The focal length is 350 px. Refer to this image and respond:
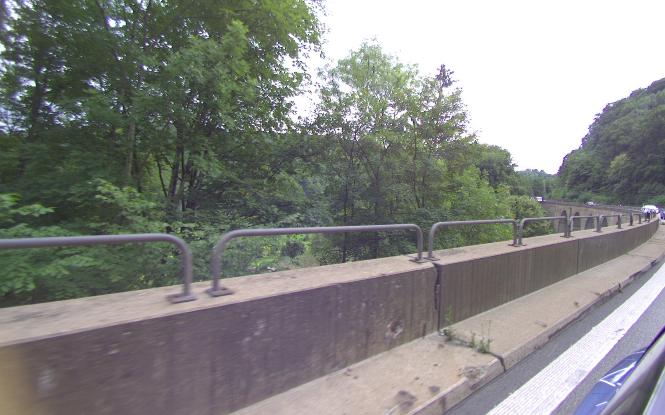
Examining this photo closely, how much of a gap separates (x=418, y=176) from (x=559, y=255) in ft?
43.2

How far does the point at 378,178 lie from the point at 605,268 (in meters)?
12.4

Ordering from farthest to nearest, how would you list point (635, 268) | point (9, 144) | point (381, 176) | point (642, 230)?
point (381, 176) > point (9, 144) > point (642, 230) > point (635, 268)

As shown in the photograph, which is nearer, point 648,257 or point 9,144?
point 648,257

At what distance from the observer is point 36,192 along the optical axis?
899 cm

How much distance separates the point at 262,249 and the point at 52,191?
18.3 ft

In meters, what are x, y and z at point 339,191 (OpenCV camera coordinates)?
(0.38, -0.89, 20.35)

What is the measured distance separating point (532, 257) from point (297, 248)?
10129 mm

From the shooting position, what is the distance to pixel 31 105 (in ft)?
40.3

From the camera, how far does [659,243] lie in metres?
13.0

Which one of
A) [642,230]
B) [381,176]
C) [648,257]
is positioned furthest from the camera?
[381,176]

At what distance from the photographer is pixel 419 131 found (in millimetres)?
17207

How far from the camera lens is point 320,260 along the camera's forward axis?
2161 cm

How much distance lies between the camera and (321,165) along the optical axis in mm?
16134

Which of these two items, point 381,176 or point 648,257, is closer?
point 648,257

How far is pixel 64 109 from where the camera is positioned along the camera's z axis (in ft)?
29.2

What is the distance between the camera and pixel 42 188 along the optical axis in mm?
10366

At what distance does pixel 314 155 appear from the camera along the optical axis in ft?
52.8

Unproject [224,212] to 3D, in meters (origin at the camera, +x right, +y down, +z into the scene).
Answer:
(-3.88, 0.19, 12.63)

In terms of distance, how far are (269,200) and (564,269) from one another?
9.89 metres

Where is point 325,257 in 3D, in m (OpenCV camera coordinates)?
(-0.46, 2.89, 21.43)

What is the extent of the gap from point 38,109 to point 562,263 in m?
16.4

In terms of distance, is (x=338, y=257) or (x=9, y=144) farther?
(x=338, y=257)
